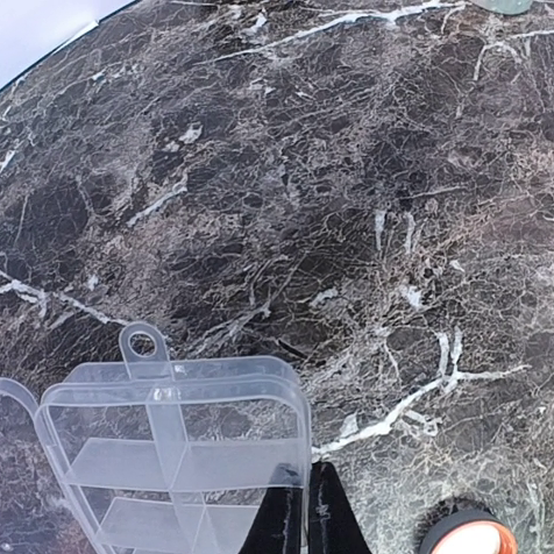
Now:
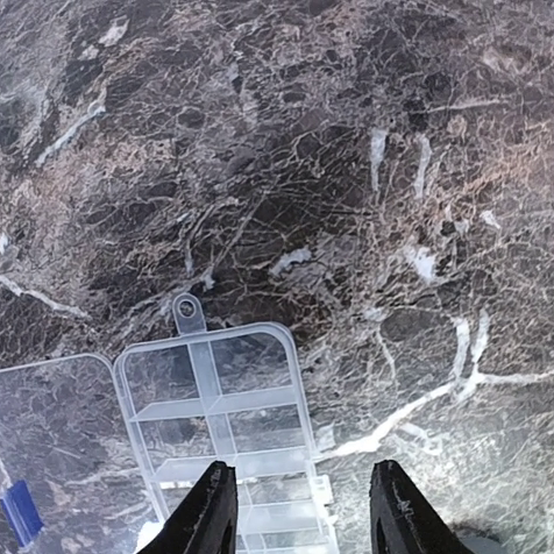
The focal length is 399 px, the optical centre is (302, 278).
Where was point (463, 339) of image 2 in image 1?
[444, 347]
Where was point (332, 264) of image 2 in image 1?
[352, 299]
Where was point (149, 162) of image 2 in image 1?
[222, 229]
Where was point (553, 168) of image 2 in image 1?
[499, 228]
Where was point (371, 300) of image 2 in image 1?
[379, 322]
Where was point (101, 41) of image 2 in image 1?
[181, 139]
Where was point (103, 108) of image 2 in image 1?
[185, 189]
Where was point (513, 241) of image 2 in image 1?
[474, 279]
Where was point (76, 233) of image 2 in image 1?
[162, 277]
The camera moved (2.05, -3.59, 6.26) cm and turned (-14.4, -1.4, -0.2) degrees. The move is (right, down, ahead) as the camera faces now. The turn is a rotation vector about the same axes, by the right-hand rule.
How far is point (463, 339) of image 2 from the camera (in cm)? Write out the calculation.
Match in image 1: (444, 347)
Lens distortion: too large to triangulate
Depth by eye ~ 13.6 cm
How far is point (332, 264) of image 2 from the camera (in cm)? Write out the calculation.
Match in image 1: (352, 299)
Lens distortion: small
Without the rotation = (352, 299) rotated by (14.4, 1.4, 0.2) degrees = (363, 198)
Disparity in y = 198 - 264 = -66 px
Pixels from centre = 198 - 278 = -80 px
Depth = (focal length * move down - pixels from centre * move ahead) / disparity = (399 * (-3.59) - (-80) * 6.26) / (-66) = (-1432.41 - (-500.8)) / (-66) = -931.61 / (-66) = 14.1 cm
